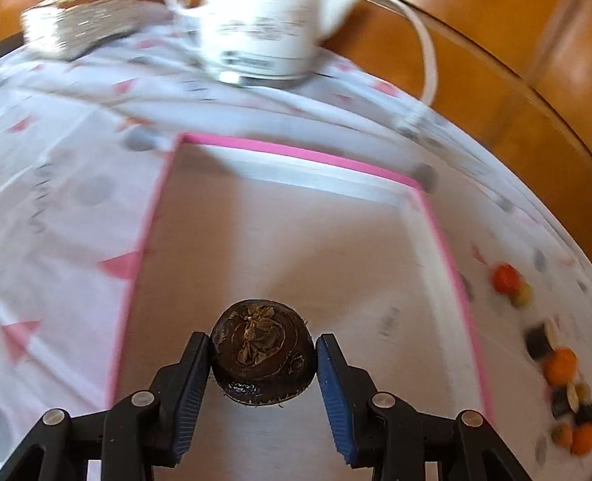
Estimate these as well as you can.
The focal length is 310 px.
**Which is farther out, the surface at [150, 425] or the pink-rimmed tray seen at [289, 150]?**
Probably the pink-rimmed tray seen at [289, 150].

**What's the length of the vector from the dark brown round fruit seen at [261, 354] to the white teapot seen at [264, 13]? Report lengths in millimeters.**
I'd say 317 millimetres.

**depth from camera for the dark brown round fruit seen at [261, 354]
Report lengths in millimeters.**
About 103 millimetres from the camera.

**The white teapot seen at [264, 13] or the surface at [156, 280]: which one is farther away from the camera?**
The white teapot seen at [264, 13], I'd say.

